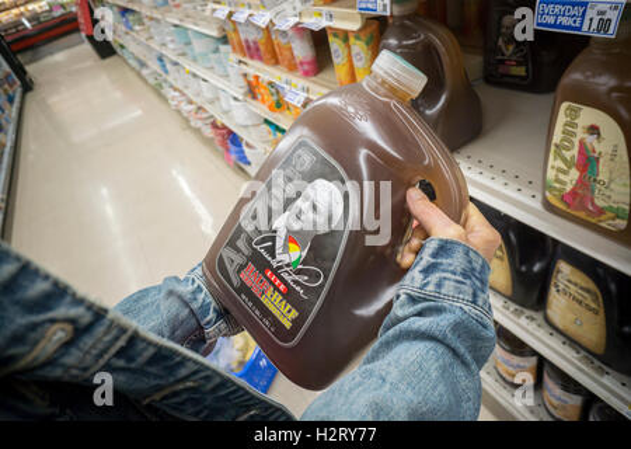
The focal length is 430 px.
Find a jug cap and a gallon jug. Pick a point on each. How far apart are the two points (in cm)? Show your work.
Jug cap: at (400, 73), depth ≈ 35.2 cm
Gallon jug: at (333, 225), depth ≈ 35.4 cm
Offset in the image plane ≈ 13.6 cm
Depth offset = 35.4 - 35.2 = 0.2 cm
Distance = sqrt(offset in the image plane^2 + depth offset^2) = sqrt(13.6^2 + 0.2^2) = 13.6 cm
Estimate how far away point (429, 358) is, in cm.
25.6
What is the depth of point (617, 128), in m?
0.31
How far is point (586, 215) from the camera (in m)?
0.37
